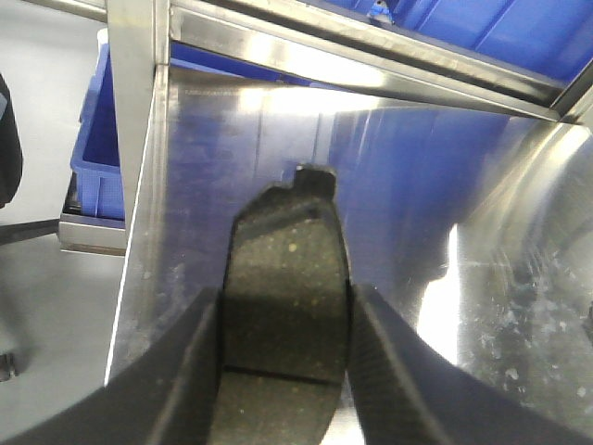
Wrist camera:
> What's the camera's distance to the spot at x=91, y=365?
99.3 cm
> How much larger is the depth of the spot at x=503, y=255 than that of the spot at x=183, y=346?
39.7 cm
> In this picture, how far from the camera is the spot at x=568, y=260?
50.1 cm
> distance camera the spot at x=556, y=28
66.8 cm
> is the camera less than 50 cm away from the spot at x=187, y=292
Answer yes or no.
yes
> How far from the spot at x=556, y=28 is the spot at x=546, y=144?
18.0 cm
